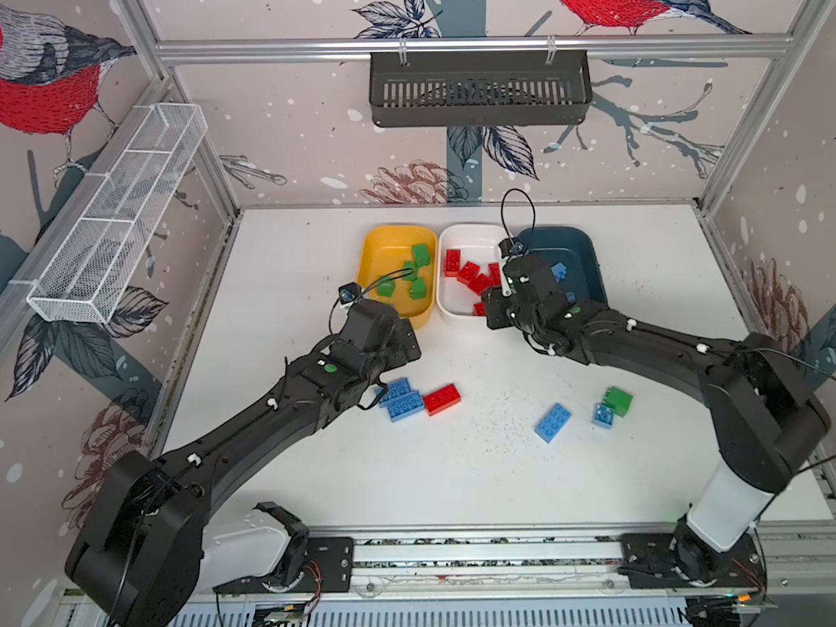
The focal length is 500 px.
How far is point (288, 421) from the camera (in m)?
0.532
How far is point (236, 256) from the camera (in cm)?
114.9
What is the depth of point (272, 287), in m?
1.087
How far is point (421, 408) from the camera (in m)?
0.890
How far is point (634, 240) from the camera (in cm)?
116.5
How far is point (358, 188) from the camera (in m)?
1.244
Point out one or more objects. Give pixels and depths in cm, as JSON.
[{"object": "red lego", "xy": [447, 397], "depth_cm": 90.8}, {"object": "green lego", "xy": [620, 401], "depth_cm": 88.9}]
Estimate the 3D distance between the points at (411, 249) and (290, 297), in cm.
28.0
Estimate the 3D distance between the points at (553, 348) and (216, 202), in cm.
92.7
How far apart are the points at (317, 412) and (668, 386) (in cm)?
39.8
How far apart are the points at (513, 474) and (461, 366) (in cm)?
21.1
